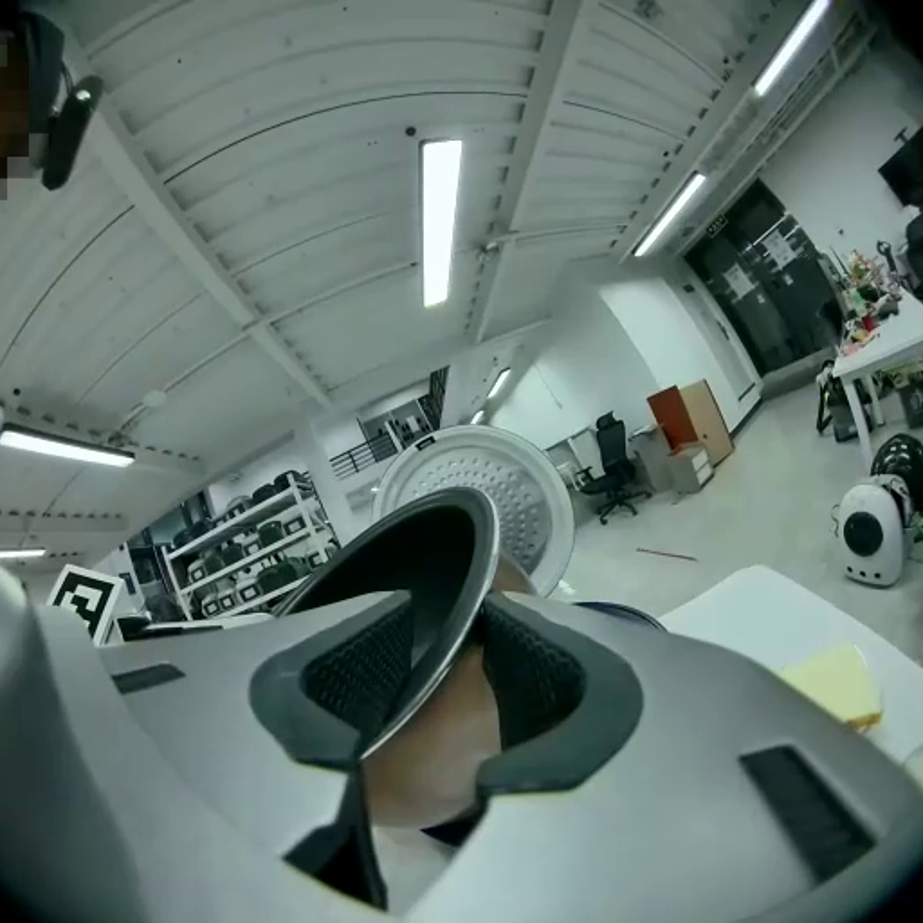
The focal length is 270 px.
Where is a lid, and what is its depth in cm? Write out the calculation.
Position in the image: (491, 471)
Opposite edges: (397, 455), (573, 535)
Size in pixels = sqrt((573 - 397)^2 + (535 - 455)^2) = 193 px
Real size ≈ 25.9 cm
Distance = focal length * real size / size in pixels = 270 * 25.9 / 193 = 36.2 cm
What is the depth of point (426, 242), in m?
1.374
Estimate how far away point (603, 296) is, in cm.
267.0
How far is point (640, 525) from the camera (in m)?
2.211
